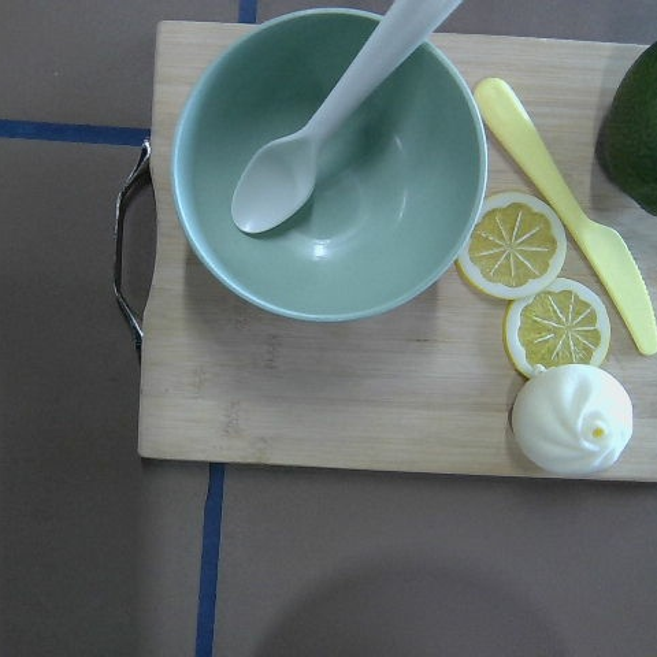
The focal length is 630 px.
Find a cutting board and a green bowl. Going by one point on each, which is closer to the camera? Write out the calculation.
Cutting board: at (407, 389), depth ~ 35.0 cm
Green bowl: at (385, 222), depth ~ 31.8 cm
Depths: 31.8 < 35.0
Closer: green bowl
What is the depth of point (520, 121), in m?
0.345
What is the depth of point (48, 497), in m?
0.359
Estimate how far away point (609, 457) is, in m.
0.321
